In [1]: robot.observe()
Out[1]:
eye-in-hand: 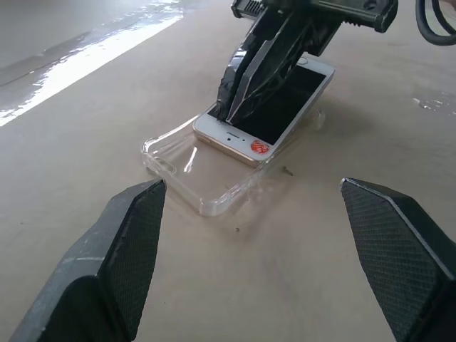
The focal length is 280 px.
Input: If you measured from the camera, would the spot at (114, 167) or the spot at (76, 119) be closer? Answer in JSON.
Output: {"estimate": "spot at (114, 167)"}
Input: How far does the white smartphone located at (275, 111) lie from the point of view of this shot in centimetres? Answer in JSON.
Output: {"estimate_cm": 18.2}
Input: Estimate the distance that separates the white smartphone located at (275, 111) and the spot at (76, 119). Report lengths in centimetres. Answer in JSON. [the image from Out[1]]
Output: {"estimate_cm": 12.9}
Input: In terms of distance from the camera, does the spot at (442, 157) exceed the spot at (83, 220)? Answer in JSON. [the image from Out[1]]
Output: {"estimate": true}
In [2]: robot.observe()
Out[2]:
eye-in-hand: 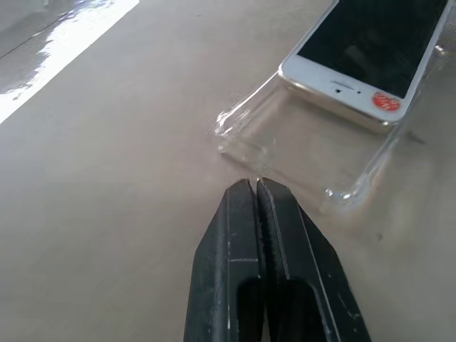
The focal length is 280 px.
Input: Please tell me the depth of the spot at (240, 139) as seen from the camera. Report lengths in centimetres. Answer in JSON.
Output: {"estimate_cm": 13.1}
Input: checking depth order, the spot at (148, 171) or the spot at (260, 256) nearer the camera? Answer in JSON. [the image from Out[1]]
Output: {"estimate": "spot at (260, 256)"}
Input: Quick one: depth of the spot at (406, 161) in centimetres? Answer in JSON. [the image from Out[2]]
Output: {"estimate_cm": 10.9}
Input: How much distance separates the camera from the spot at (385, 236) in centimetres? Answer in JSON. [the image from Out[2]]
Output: {"estimate_cm": 9.4}
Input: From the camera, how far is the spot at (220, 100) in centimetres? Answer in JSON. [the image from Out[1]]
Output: {"estimate_cm": 17.1}
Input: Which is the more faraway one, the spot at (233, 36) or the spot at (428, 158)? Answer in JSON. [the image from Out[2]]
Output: {"estimate": "spot at (233, 36)"}
